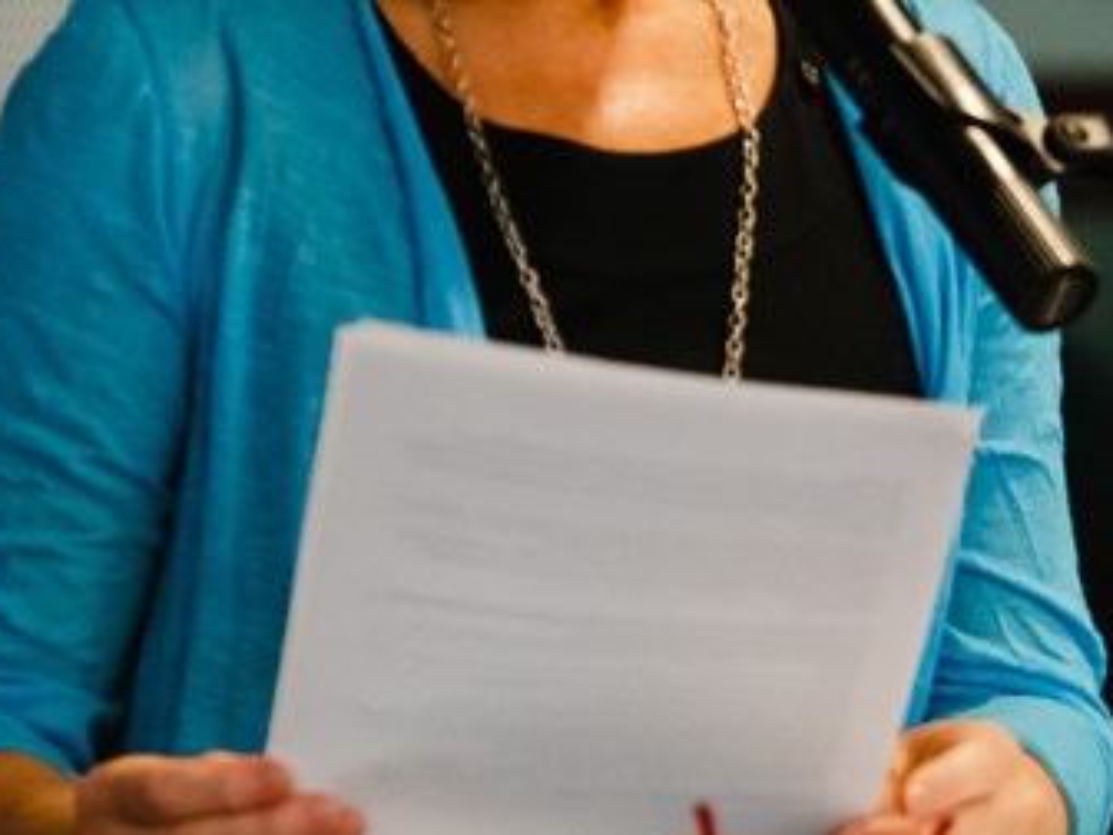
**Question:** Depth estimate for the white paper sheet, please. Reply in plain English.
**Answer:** Approximately 6.3 feet.

